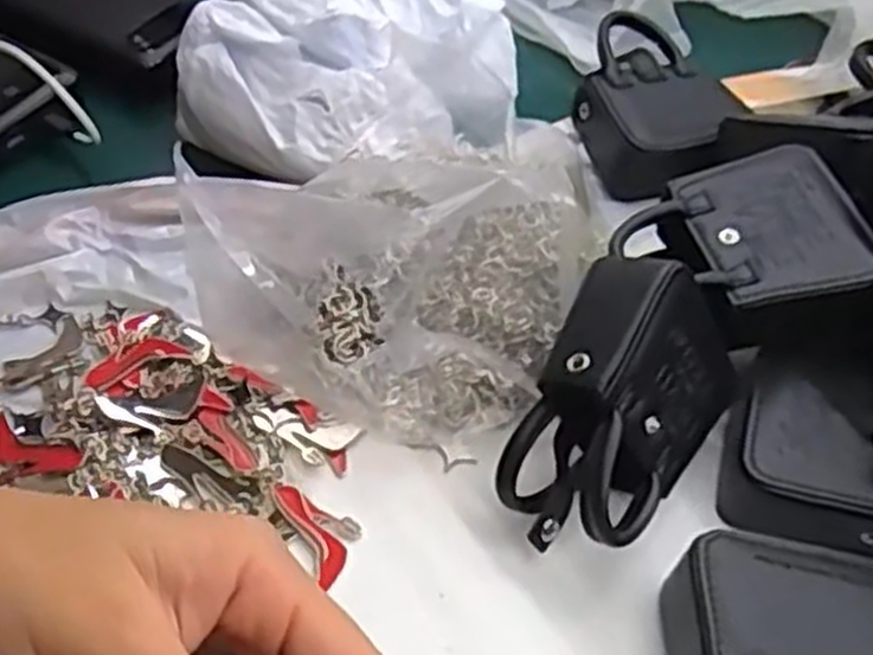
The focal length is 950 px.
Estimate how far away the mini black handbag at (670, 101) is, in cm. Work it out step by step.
Opposite edges: (596, 45), (719, 154)
Actual span ≈ 8.5 cm
Apparent span = sqrt((719 - 596)^2 + (154 - 45)^2) = 164 px
Depth = focal length * actual span / apparent span = 950 * 8.5 / 164 = 49.2 cm
